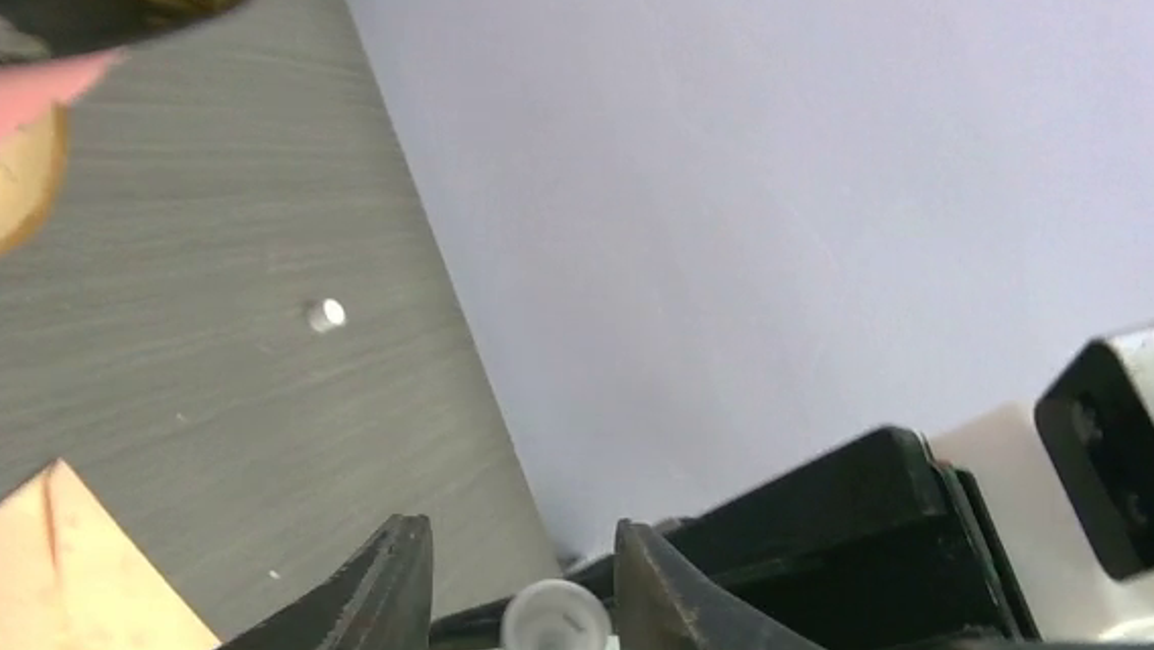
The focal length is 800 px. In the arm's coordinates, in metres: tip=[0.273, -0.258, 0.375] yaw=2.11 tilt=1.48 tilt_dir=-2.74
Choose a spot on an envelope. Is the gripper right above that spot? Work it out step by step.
Envelope: pixel (43, 590)
Going straight down, the gripper lands: left of the picture
Offset right in the picture: about 0.075 m
Offset up in the picture: about 0.080 m
Picture right, in the arm's axes = (cos(yaw), sin(yaw)) = (cos(2.11), sin(2.11)) = (-0.513, 0.858)
Picture up, in the arm's axes = (-sin(yaw), cos(yaw)) = (-0.858, -0.513)
Move = offset right * picture right + offset up * picture up = 0.075 * (-0.513, 0.858) + 0.080 * (-0.858, -0.513) = (-0.107, 0.023) m
Target = tip + move = (0.273, -0.258) + (-0.107, 0.023) = (0.166, -0.235) m
Length of the move = sqrt((-0.107)^2 + 0.023^2) = 0.109 m
Lined up (within 0.02 m)? 0.109 >= 0.02, so no
